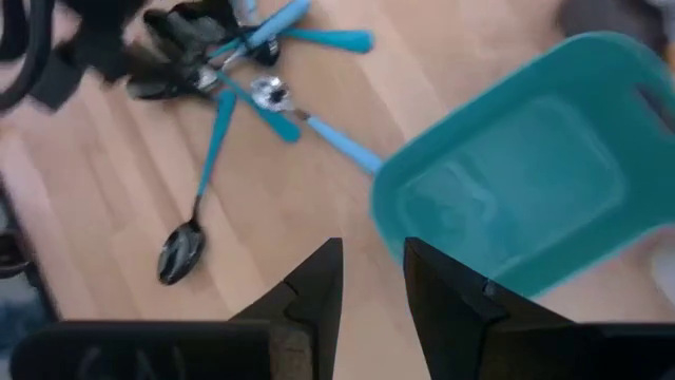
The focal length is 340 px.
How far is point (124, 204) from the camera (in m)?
0.369
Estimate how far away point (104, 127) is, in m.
0.378
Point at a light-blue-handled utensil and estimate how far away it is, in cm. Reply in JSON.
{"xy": [270, 94], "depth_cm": 34.1}
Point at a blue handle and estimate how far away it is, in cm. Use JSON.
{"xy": [354, 41], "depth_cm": 32.9}
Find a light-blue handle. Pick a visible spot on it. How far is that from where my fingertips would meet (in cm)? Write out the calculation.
Where the fingertips would meet: at (372, 250), depth ≈ 10.9 cm
Light-blue handle: at (226, 98), depth ≈ 35.1 cm
Ahead = object depth - fingertip depth = 35.1 - 10.9 = 24.2 cm
Right of the fingertips ≈ -12.7 cm
Down from the fingertips ≈ -11.5 cm
Total distance = sqrt(ahead^2 + right^2 + down^2) = sqrt(24.2^2 + (-12.7)^2 + (-11.5)^2) = 29.7 cm
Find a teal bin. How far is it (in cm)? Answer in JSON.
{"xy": [531, 184], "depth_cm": 29.4}
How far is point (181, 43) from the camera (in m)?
0.345
